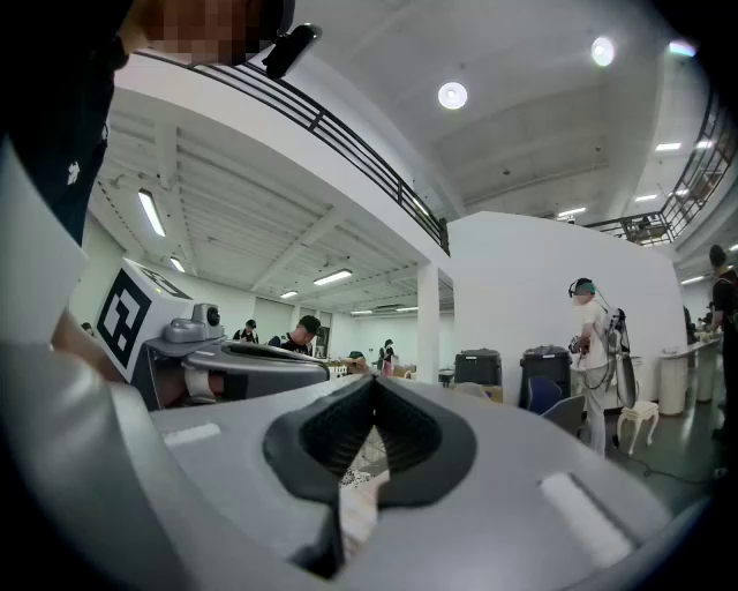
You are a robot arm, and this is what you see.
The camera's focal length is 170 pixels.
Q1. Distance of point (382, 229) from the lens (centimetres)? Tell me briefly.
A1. In this image, the depth of point (382, 229) is roughly 186 centimetres.

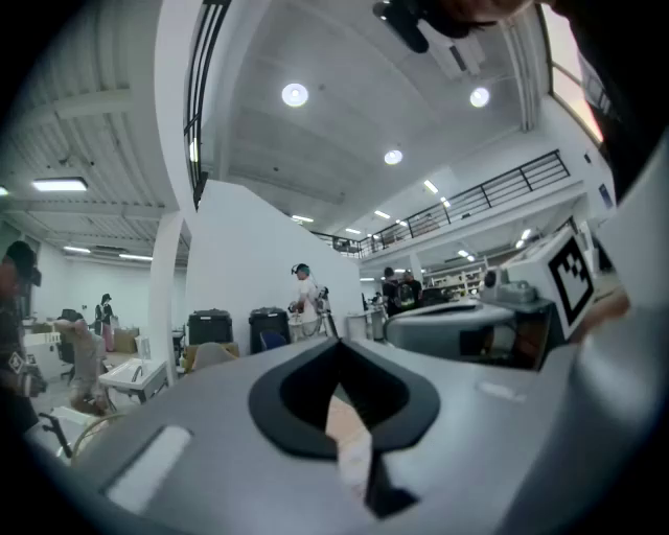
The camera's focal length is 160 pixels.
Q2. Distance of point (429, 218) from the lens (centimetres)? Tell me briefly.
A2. In this image, the depth of point (429, 218) is roughly 483 centimetres.

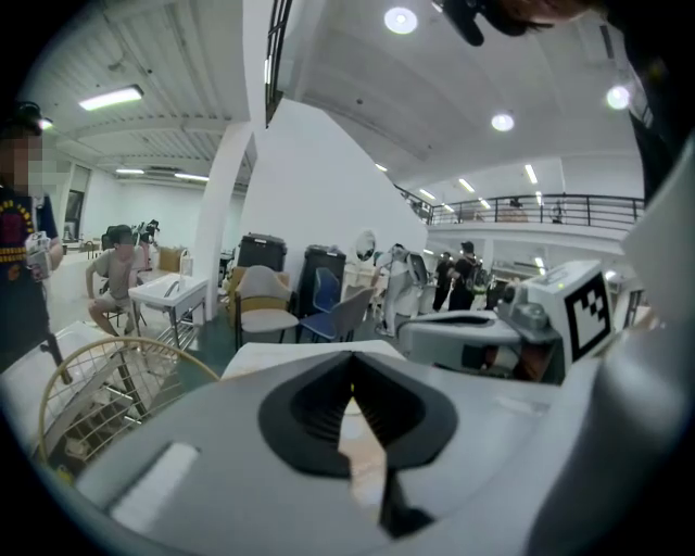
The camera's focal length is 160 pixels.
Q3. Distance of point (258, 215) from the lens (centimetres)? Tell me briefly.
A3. In this image, the depth of point (258, 215) is roughly 224 centimetres.

